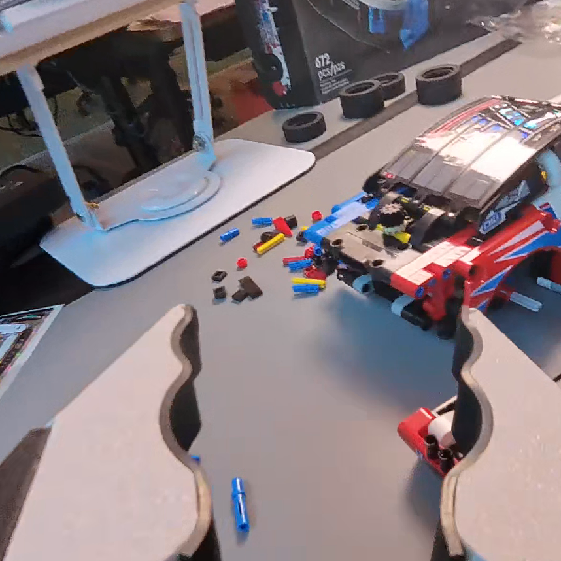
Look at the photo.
Operator: Find out if the spot at pixel column 495, row 264 is farther than 50 cm from the camera
Robot: No
Operator: How far off is the spot at pixel column 255, row 523 from whoever took this picture?
Robot: 20.4 cm
Operator: depth from camera for the spot at pixel column 542, row 442
Robot: 8.1 cm
Operator: Give the 3D distance separating the spot at pixel column 371, row 406 and the spot at pixel column 542, row 442.
Robot: 15.8 cm
Operator: The spot at pixel column 195, row 211 vs the spot at pixel column 33, row 140, which is nearer the lens?
Robot: The spot at pixel column 195, row 211
Operator: How much larger is the depth of the spot at pixel column 388, row 312 than that of the spot at pixel column 371, row 406?
Robot: 5.3 cm
Operator: Straight-line distance, the spot at pixel column 255, row 523 to the spot at pixel column 495, row 264?
Robot: 15.0 cm
Operator: how far away is the spot at pixel column 388, row 312 from the spot at pixel column 33, row 140
Robot: 410.5 cm
